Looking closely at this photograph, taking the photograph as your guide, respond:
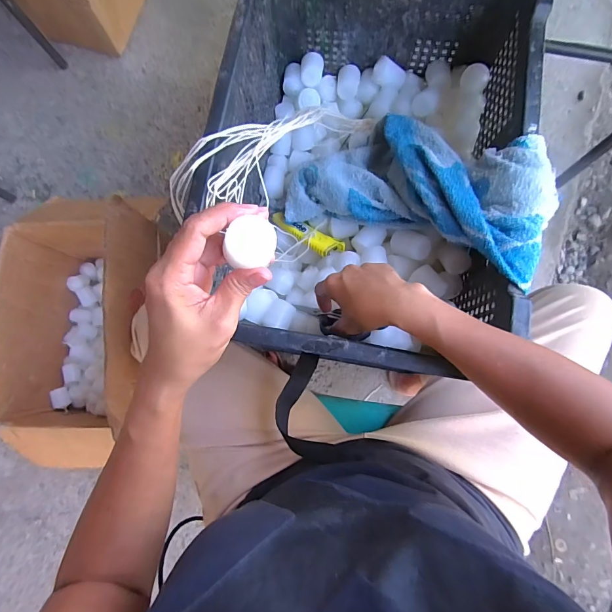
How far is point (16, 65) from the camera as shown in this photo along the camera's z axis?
1.161m

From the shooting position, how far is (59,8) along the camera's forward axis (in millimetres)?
1028

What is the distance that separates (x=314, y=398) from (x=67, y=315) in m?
0.747

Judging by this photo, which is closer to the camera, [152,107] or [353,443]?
[353,443]

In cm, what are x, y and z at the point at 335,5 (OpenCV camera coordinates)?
(4.2, -43.6, 53.7)

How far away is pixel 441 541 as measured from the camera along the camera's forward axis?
212 mm

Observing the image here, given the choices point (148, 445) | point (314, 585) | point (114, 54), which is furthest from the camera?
point (114, 54)

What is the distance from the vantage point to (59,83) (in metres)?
1.139

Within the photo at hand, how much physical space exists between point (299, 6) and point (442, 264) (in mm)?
436

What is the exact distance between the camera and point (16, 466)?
0.974m

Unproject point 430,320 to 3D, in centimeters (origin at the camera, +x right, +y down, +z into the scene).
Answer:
(11.1, 1.3, 32.6)

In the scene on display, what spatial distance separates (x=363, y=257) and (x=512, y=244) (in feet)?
0.644

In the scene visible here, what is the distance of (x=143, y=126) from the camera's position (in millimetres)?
1091

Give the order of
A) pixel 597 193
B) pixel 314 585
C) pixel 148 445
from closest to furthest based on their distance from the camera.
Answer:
pixel 314 585 < pixel 148 445 < pixel 597 193

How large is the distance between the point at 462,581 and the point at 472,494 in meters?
0.237

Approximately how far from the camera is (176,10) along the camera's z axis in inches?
44.85

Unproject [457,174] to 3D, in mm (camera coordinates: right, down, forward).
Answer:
(175, -152, 429)

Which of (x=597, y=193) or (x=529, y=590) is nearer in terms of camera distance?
(x=529, y=590)

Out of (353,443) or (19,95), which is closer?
(353,443)

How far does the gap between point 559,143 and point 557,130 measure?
36mm

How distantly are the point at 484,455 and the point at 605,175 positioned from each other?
1.007 metres

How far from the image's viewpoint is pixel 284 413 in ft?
1.426

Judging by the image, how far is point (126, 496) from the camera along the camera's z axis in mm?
292
